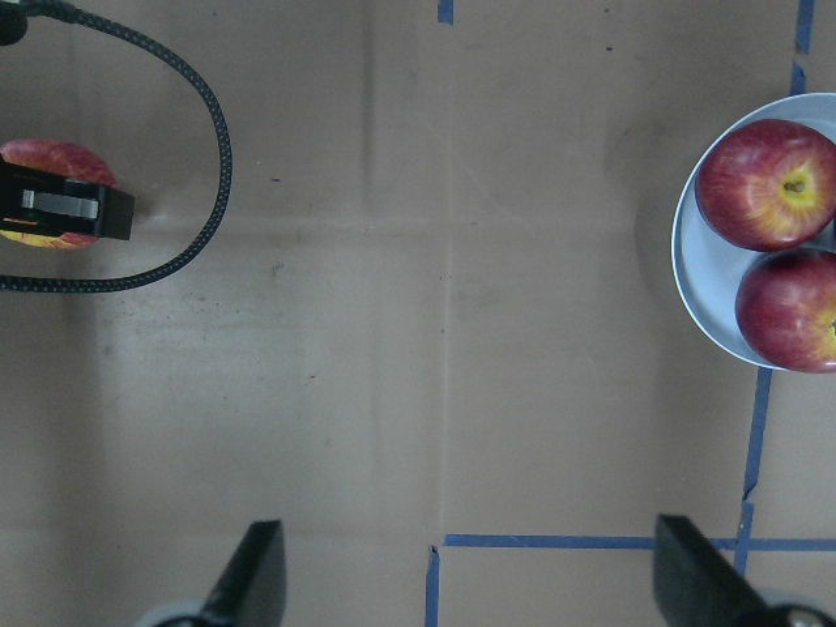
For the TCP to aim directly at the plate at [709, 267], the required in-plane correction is 180 mm to the right and 64 mm up.
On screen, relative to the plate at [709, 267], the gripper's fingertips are lower.
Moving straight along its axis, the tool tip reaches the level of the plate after 256 mm.
